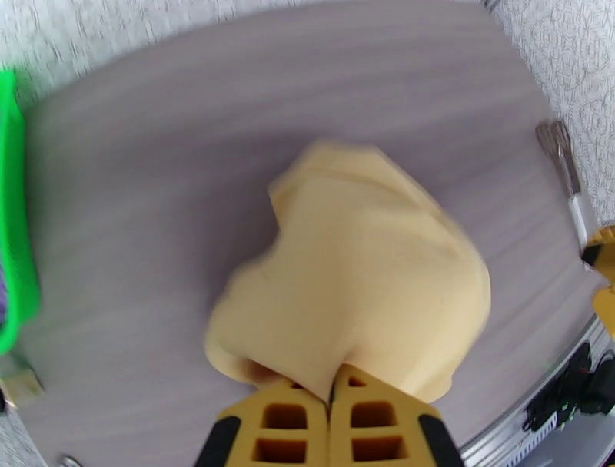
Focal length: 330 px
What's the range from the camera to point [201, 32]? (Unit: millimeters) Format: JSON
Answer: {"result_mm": 377}
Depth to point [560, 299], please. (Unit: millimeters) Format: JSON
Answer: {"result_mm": 419}
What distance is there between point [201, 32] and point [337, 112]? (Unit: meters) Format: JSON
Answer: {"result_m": 0.239}
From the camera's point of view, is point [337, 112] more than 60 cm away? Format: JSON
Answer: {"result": false}
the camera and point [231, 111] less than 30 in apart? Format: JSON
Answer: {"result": true}
